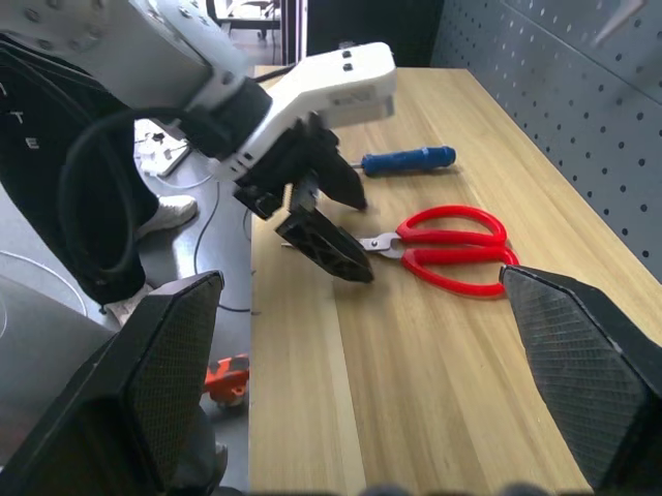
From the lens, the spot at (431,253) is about 29 centimeters away.
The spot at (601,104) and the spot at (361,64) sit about 24 centimeters from each other.
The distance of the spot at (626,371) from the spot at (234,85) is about 21 centimeters.
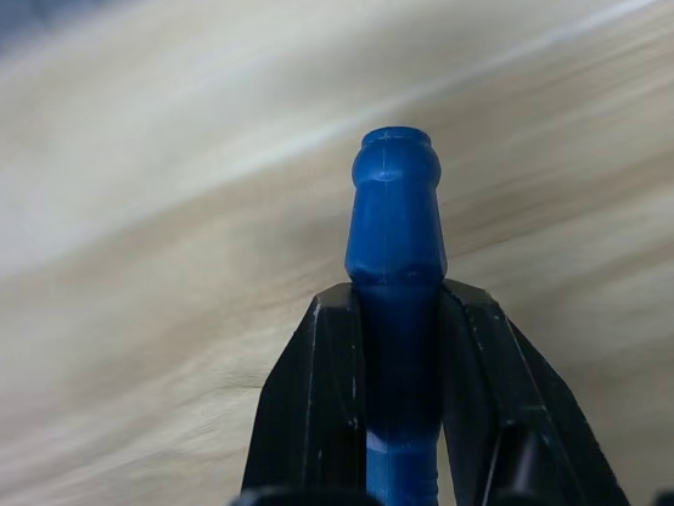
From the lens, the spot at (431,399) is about 9 centimeters away.
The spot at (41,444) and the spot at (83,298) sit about 6 centimeters from each other.
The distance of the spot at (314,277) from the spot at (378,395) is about 8 centimeters.
